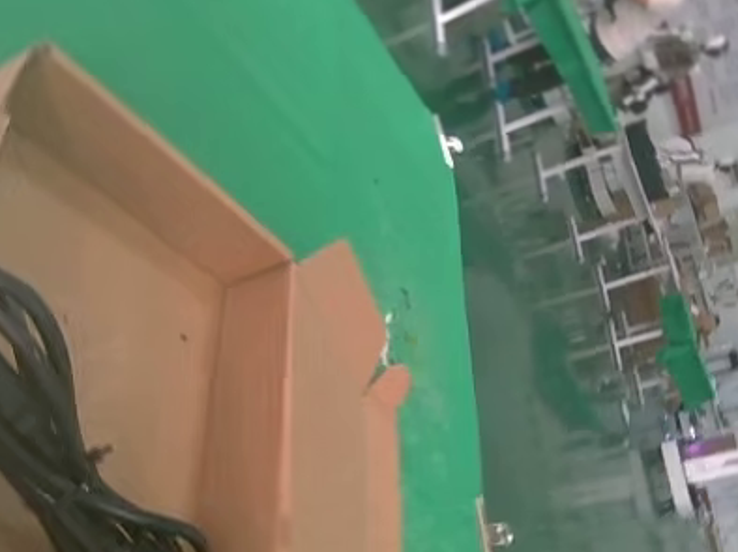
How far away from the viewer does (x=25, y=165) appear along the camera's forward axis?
1.192ft

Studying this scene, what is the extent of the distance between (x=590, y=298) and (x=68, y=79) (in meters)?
4.88

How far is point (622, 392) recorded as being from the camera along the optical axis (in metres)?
4.77

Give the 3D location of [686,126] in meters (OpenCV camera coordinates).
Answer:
(2.610, -1.237, 5.920)

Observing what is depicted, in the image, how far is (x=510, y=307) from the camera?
3.65 meters

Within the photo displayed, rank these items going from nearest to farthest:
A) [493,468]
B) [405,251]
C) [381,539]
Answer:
[381,539], [405,251], [493,468]

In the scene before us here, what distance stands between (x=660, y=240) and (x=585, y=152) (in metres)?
0.87

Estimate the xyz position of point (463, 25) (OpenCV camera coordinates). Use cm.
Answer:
(55.6, -144.5, 436.0)

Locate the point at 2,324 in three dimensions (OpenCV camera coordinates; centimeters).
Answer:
(-11.7, 1.6, 24.8)

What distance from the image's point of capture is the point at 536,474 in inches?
124.32

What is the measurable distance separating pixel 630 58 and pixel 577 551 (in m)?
3.09

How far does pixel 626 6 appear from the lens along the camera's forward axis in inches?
162.78

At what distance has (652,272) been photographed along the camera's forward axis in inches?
206.78

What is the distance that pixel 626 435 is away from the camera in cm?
442.7

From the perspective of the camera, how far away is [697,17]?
5.22 m

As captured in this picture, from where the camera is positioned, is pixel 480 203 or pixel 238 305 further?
pixel 480 203

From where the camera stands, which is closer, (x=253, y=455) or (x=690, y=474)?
(x=253, y=455)

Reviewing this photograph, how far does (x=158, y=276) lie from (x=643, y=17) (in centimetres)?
433.4

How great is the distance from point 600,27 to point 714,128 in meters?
2.23

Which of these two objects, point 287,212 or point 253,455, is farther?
point 287,212

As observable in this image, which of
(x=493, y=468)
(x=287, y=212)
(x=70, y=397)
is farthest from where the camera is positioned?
(x=493, y=468)

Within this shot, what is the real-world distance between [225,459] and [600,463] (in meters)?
3.87

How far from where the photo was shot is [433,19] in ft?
13.98
